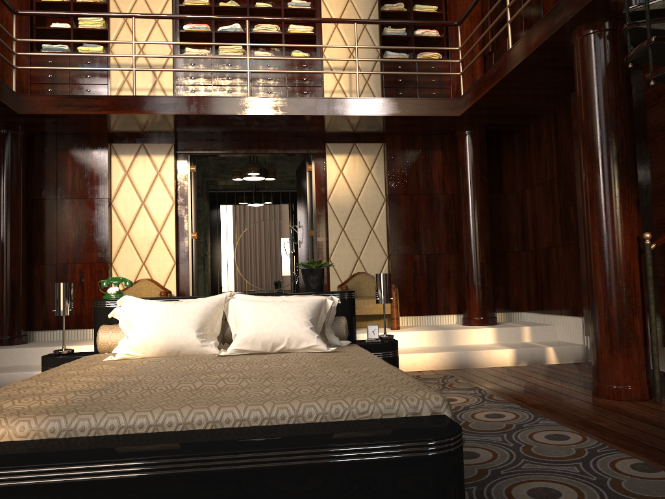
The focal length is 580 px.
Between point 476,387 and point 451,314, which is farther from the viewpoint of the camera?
point 451,314

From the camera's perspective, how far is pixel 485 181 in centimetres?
553

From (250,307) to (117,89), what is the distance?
12.4 feet

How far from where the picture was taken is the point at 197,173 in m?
7.24

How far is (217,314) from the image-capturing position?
280 centimetres

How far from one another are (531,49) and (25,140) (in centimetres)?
430

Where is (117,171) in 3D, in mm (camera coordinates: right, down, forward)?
(-2072, -755, 5559)

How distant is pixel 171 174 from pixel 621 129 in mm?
3979

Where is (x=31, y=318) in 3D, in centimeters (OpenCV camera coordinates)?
(-276, 63, 528)

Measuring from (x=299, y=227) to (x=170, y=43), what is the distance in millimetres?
2392

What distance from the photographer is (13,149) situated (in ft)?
16.5

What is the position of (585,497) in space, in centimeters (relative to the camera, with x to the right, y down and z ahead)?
(79, 78, 180)

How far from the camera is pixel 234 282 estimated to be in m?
7.52

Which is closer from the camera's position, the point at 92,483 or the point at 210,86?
the point at 92,483

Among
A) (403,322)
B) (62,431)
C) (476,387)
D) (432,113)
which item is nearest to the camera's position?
(62,431)

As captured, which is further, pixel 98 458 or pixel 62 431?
pixel 62 431

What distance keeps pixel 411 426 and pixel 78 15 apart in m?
4.85

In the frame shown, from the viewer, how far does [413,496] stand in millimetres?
1331

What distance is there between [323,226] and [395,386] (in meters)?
4.23

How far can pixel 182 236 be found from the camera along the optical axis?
5.72 metres

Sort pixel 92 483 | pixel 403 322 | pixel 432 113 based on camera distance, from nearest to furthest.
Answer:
pixel 92 483 → pixel 432 113 → pixel 403 322

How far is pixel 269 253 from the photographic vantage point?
7.60 metres

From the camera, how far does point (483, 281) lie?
5.44 metres
